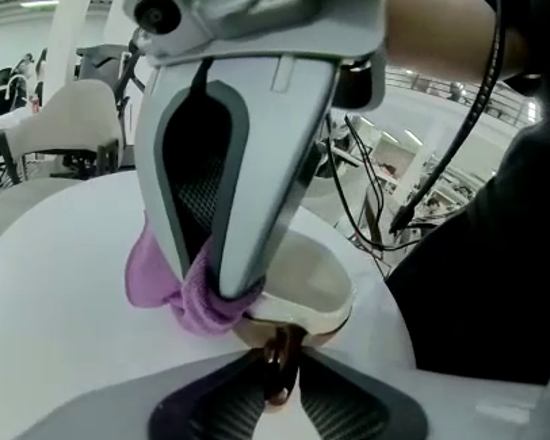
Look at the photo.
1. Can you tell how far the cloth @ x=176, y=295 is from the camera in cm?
11.0 centimeters
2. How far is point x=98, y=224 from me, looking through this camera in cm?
20.8 centimeters
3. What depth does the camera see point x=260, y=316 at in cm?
9.2 centimeters
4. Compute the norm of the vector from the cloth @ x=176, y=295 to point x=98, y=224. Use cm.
19.2 centimeters
